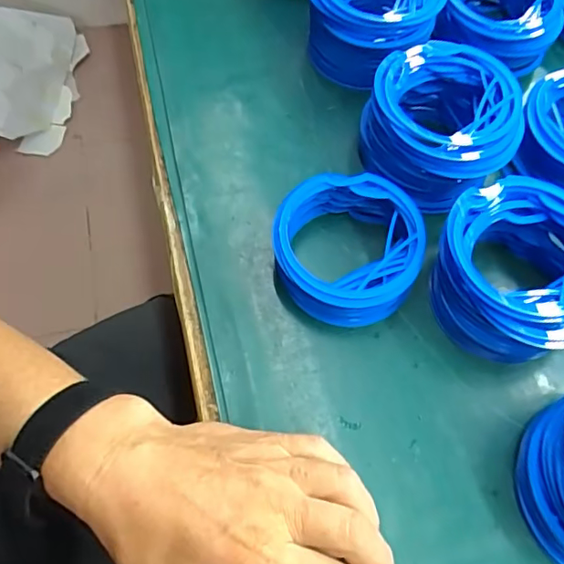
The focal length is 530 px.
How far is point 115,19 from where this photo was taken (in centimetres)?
154.1

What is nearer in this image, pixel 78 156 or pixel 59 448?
pixel 59 448

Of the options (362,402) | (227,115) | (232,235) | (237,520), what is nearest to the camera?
(237,520)

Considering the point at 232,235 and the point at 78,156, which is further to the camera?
the point at 78,156

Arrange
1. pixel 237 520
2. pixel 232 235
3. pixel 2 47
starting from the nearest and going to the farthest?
pixel 237 520, pixel 232 235, pixel 2 47

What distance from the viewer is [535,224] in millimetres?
349

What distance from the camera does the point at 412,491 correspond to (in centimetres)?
30.8

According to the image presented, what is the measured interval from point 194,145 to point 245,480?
259 millimetres

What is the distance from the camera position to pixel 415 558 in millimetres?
291

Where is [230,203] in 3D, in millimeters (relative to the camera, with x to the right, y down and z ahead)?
(-37, -57, 386)

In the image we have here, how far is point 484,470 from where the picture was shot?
1.036ft

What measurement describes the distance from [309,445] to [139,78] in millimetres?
319

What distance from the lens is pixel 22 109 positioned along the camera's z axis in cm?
130.8

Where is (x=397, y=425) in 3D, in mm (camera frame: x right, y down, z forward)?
(71, 88, 325)

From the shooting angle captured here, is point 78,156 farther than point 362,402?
Yes

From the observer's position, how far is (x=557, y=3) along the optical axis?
42.7 centimetres

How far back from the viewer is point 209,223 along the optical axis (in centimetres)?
38.3

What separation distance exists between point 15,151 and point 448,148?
1.26 m

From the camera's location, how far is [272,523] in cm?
25.5

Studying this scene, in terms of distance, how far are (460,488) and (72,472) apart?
213 millimetres

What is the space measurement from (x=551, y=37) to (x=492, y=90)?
0.11 metres

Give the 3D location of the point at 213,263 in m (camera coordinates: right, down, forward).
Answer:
(-0.048, -0.013, 0.374)

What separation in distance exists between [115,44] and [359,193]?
1488mm
